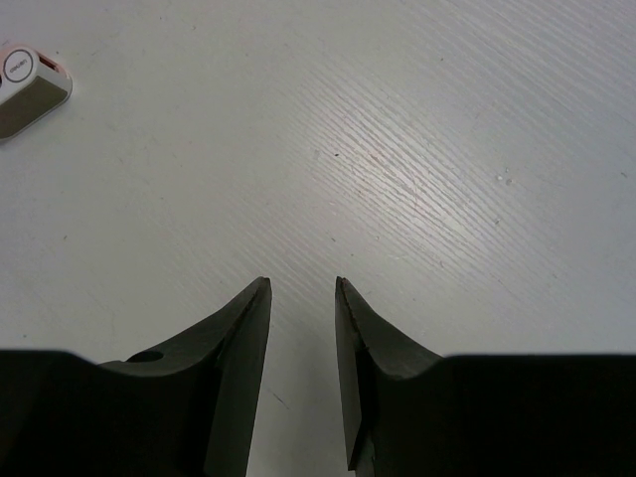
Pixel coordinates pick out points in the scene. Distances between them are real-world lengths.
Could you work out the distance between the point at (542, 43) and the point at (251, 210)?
About 0.187 metres, straight-line.
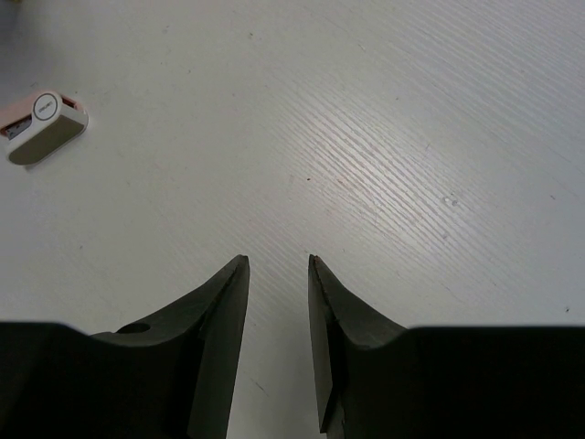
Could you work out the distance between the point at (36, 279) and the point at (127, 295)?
About 0.082 metres, straight-line.
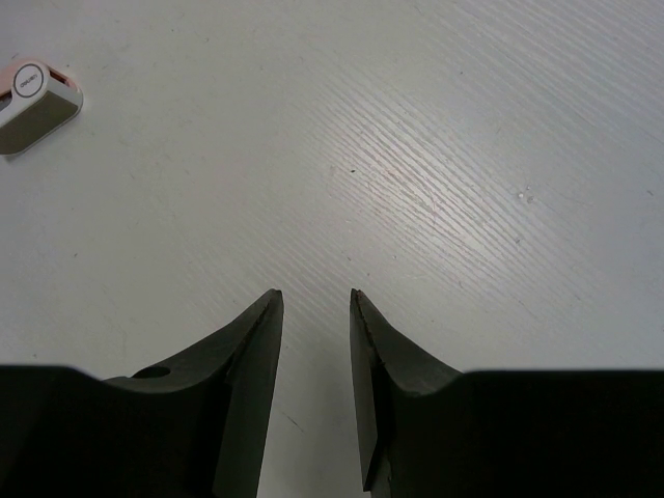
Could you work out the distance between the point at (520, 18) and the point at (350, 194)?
About 0.133 metres, straight-line.
